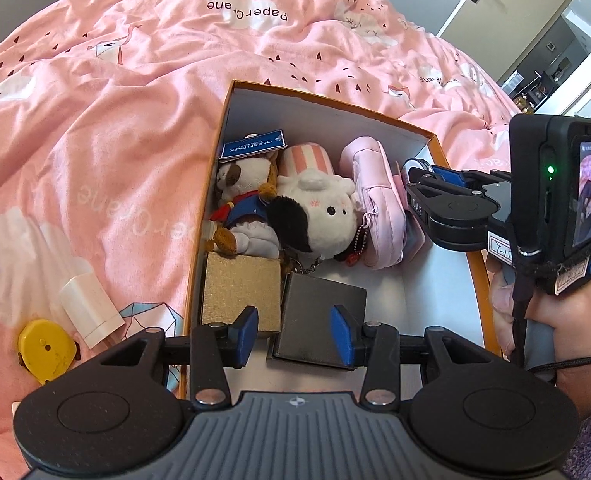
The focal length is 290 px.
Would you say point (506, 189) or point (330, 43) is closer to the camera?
point (506, 189)

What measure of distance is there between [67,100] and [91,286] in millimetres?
210

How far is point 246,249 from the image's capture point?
0.743ft

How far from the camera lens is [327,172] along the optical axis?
0.883ft

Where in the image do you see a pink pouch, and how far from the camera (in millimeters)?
(376, 202), 244 millimeters

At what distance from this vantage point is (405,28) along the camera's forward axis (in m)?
0.750

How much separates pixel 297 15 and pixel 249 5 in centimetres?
11.1

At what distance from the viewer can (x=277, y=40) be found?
0.429 m

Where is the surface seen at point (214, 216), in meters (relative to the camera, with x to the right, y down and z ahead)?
(-0.068, -0.020, 0.237)

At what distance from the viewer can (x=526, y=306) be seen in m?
0.103

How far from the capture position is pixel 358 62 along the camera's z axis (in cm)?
52.1

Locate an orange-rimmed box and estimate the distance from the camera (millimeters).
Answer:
(332, 104), 248 millimeters

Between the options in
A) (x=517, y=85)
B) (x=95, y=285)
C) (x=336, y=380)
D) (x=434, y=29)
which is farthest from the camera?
(x=517, y=85)

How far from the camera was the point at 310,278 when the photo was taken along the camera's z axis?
24.9 cm

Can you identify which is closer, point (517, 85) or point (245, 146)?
point (245, 146)

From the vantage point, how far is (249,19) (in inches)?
17.74

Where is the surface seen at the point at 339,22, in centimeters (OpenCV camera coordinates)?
(10.2, -51.0, 53.2)

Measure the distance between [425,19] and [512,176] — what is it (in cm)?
224.9

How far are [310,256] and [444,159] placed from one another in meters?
0.171
